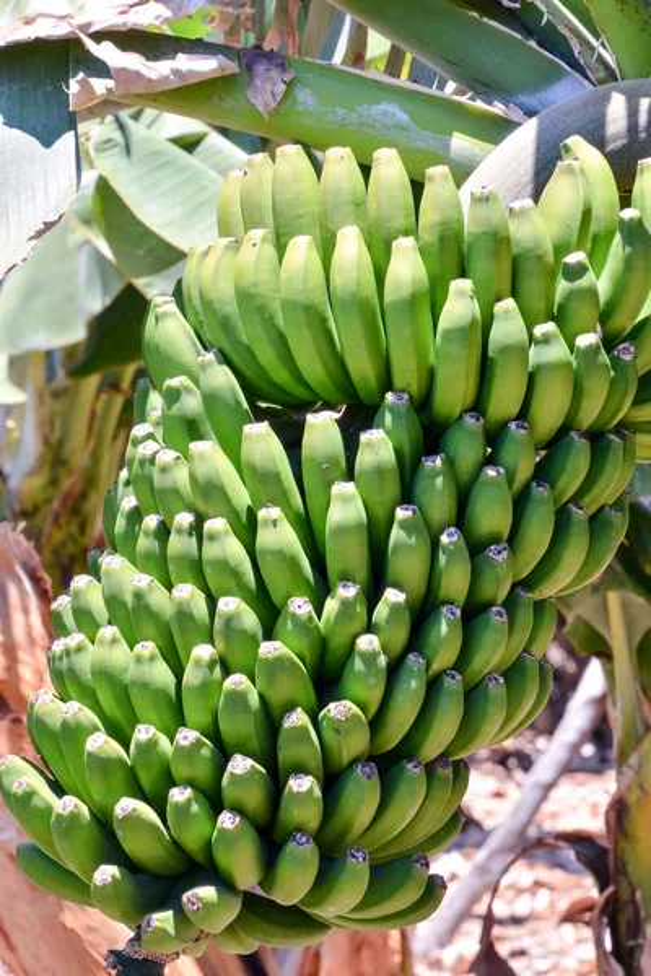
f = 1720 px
[INFO] the green banana located at (358, 316) depth value (feet): 4.5
[INFO] the surface at (122, 765) depth (feet): 4.4
[INFO] farther-by the drooping leaf located at (157, 183) vs the dry brown leaf located at (142, 74) (feet): 1.9
[INFO] the surface at (355, 492) distance to camera (feet): 4.4
[INFO] Distance (the drooping leaf located at (157, 183), the green banana located at (358, 316)) (feet): 2.4
[INFO] distance from camera to the surface at (353, 267) (feet): 4.5
[INFO] Euclidean distance the dry brown leaf located at (142, 74) to the surface at (578, 547) (feet): 1.8
[INFO] the surface at (578, 547) z-depth (feet): 4.6
